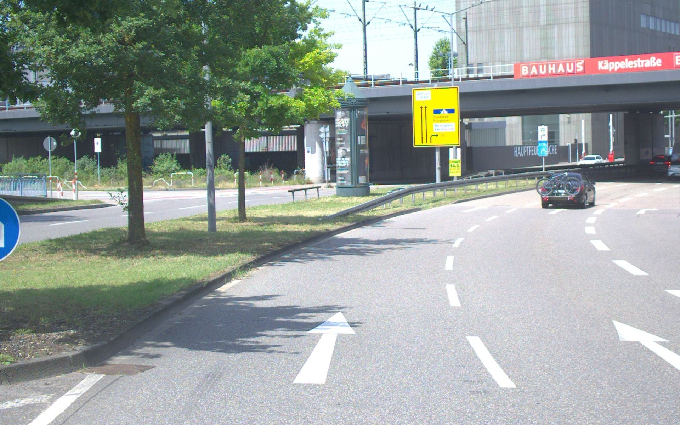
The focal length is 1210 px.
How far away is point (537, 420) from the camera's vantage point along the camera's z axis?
8253 millimetres

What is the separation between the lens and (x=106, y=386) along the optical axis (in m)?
9.22

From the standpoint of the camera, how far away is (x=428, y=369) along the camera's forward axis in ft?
33.7

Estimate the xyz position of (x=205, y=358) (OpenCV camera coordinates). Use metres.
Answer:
(-1.16, 1.32, 10.73)

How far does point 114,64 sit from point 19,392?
11.1 m

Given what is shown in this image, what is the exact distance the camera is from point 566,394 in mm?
9096

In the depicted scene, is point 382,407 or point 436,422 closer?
point 436,422

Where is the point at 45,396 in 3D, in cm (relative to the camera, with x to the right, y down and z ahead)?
(-213, 136, 883)

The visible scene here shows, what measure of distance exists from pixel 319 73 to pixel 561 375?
24.7 metres

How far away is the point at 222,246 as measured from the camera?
2396cm

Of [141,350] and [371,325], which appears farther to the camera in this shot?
[371,325]

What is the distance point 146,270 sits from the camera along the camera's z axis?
18676mm

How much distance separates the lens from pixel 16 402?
8.57 meters

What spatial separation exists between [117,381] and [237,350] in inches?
80.7

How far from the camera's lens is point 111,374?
32.3 ft

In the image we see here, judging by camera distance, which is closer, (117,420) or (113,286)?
(117,420)

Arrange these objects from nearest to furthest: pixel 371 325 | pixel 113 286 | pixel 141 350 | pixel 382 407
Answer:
1. pixel 382 407
2. pixel 141 350
3. pixel 371 325
4. pixel 113 286

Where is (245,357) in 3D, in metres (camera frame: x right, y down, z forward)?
(-0.82, 1.32, 10.76)

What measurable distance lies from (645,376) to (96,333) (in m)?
4.87

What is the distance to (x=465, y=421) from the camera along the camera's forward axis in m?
8.06

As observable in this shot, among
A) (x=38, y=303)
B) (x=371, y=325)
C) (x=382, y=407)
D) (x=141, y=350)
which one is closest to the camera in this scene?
(x=382, y=407)

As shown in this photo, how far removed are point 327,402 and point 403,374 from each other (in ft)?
4.52

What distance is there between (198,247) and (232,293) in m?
7.49
